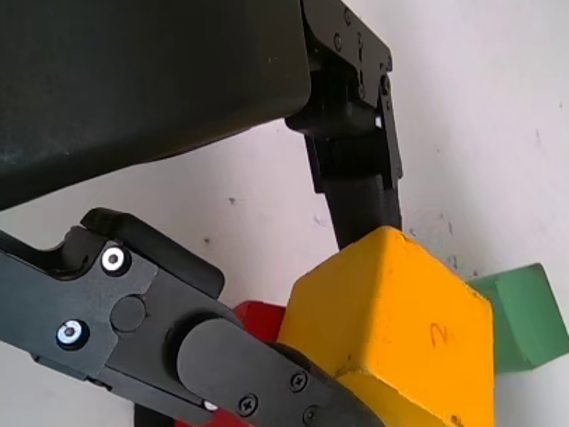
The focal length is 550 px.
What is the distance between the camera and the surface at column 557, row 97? The depth is 20.1 in.
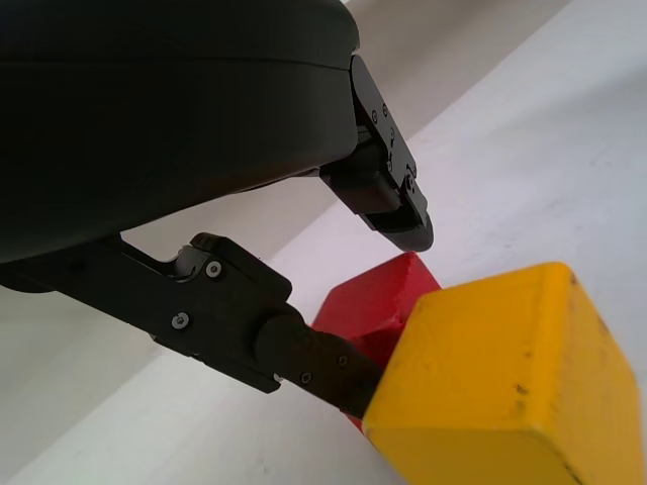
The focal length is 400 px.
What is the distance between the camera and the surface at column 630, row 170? The depth is 8.1 in.
